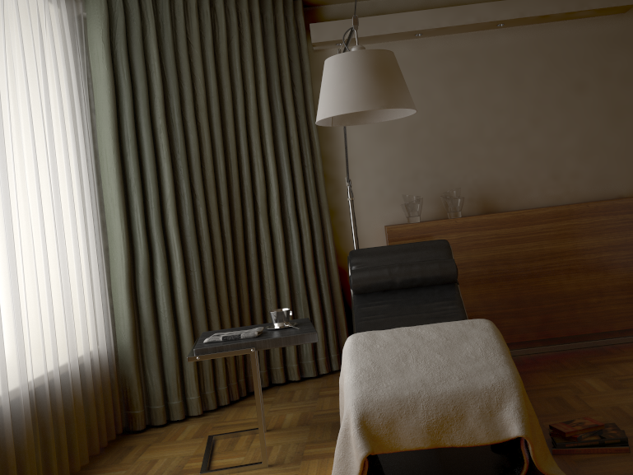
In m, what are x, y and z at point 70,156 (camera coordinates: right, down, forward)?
(-1.18, -0.40, 3.55)

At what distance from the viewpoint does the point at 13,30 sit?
3.07 meters

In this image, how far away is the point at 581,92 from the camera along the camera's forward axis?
4892mm

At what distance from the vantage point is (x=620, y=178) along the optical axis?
16.0 ft

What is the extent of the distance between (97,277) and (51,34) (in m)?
1.19

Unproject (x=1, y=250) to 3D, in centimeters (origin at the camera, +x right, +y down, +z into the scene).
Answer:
(-117, 5, 279)

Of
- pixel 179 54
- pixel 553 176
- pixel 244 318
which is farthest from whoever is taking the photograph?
pixel 553 176

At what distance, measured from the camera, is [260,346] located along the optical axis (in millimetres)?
3104

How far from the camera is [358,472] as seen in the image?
2.47m

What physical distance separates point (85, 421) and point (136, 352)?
1.70 ft

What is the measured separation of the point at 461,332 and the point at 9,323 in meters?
1.70

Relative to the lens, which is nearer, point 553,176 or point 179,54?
point 179,54

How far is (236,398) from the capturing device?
427 centimetres

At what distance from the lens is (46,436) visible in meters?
3.04

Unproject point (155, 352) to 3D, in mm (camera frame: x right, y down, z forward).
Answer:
(-852, 607, 3962)

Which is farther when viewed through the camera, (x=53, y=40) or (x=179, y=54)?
(x=179, y=54)

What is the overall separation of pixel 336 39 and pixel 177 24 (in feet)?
3.67

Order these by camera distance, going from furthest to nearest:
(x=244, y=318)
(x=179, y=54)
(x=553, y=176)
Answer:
(x=553, y=176)
(x=244, y=318)
(x=179, y=54)

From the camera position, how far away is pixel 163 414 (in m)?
3.95

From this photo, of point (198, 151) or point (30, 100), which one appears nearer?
point (30, 100)

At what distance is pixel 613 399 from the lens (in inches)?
133

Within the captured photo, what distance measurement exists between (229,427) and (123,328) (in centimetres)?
75

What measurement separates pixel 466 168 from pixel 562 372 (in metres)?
1.59
